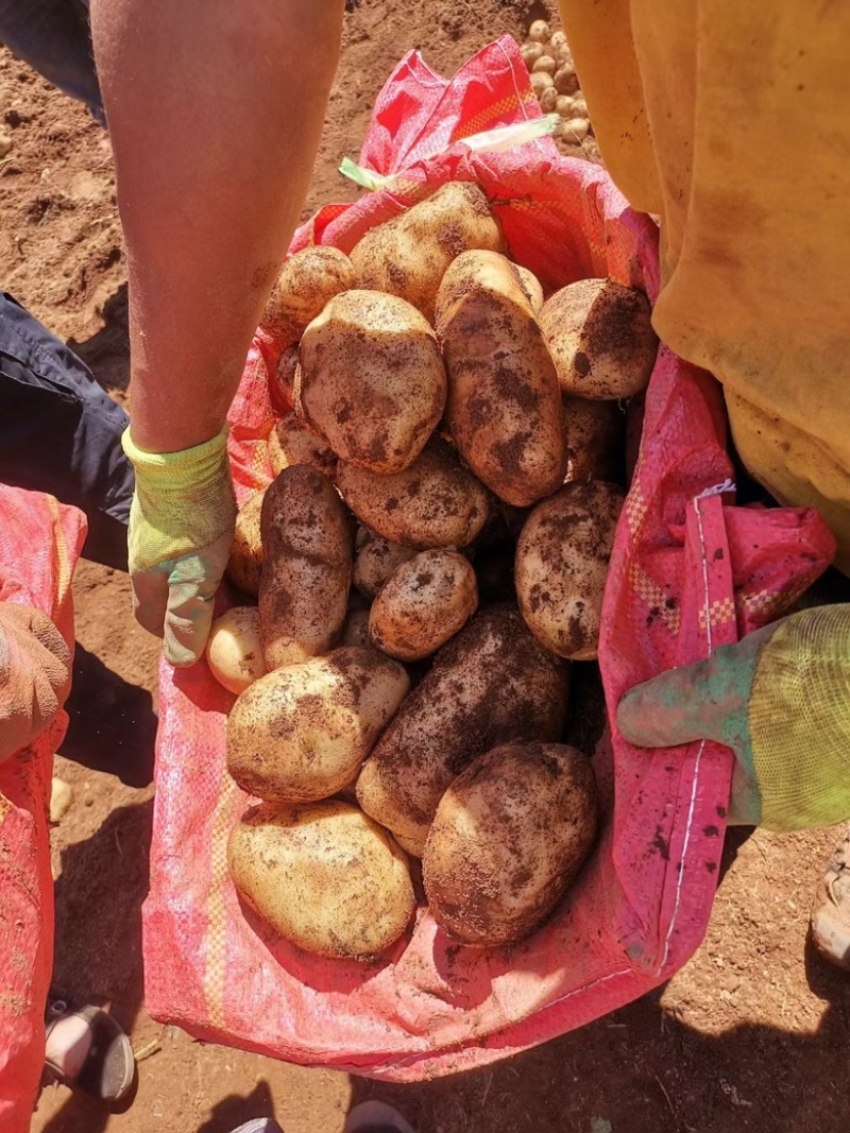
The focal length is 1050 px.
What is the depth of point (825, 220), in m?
0.382
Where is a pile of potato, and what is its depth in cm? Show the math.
Pixel: (423, 585)
Opposite edges: (377, 953), (474, 188)
Size in the image = √((474 - 377)² + (953 - 188)²) = 771 px
True size ≈ 43.8 cm
Depth = focal length · true size / size in the image = 1050 · 43.8 / 771 = 59.6 cm
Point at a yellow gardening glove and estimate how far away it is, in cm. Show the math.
Pixel: (180, 542)
Opposite edges: (174, 664), (184, 449)
Size in the image = √((184 - 174)² + (664 - 449)²) = 215 px
True size ≈ 13.2 cm
Depth = focal length · true size / size in the image = 1050 · 13.2 / 215 = 64.5 cm
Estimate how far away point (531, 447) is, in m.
0.574
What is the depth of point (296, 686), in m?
0.599
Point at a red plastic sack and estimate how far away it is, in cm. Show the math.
Pixel: (644, 633)
Opposite edges: (397, 1078), (605, 173)
Size in the image = √((605 - 397)² + (1078 - 173)²) = 929 px
True size ≈ 48.5 cm
Depth = focal length · true size / size in the image = 1050 · 48.5 / 929 = 54.8 cm
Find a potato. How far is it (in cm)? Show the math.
Pixel: (499, 381)
Opposite edges: (471, 252), (527, 505)
Size in the image = √((527 - 471)² + (505 - 252)²) = 259 px
True size ≈ 14.7 cm
Depth = focal length · true size / size in the image = 1050 · 14.7 / 259 = 59.6 cm
